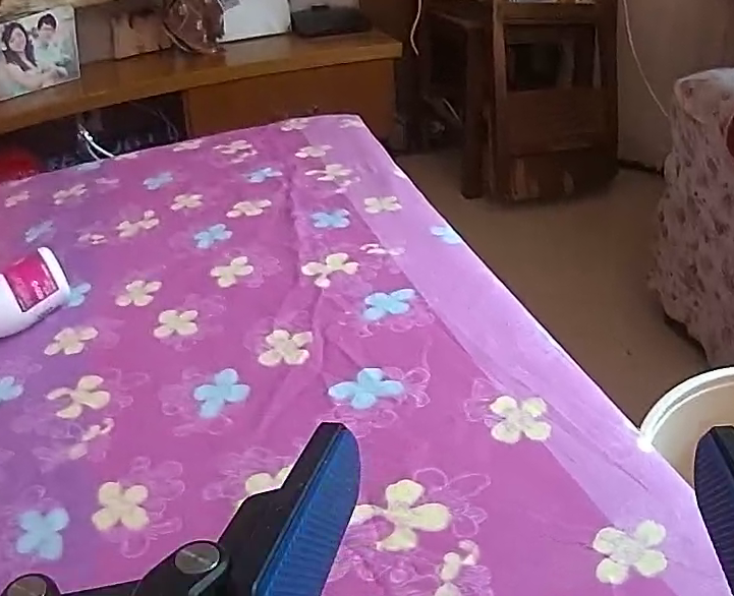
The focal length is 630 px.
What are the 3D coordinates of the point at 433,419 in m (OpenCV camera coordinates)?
(0.037, 0.071, 0.363)

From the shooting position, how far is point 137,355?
0.43 m

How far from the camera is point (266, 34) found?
5.348ft

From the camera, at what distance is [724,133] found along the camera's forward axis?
0.78 meters

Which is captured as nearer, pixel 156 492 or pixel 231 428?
pixel 156 492

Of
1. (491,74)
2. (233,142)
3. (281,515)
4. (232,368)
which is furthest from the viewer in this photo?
(491,74)

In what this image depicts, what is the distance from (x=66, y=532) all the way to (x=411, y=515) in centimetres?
19.6

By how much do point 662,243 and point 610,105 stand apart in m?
0.61

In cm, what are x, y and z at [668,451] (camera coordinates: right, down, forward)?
(25.7, 13.7, 49.0)

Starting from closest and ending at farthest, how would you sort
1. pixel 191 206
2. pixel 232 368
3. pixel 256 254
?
pixel 232 368, pixel 256 254, pixel 191 206

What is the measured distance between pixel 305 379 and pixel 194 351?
0.09m

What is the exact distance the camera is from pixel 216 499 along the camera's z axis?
0.32 metres

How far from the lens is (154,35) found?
156.2cm

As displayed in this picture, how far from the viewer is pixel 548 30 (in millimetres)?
1438

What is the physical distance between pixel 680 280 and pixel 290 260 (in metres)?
0.79

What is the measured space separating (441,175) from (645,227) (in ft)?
1.98

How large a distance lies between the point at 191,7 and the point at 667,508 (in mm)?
1546

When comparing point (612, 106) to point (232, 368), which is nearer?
point (232, 368)

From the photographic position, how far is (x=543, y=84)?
162.1 centimetres

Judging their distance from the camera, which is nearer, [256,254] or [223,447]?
[223,447]

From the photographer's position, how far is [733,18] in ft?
4.51

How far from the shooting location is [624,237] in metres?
1.40

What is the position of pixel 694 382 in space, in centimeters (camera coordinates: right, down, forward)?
(27.1, 7.4, 47.1)
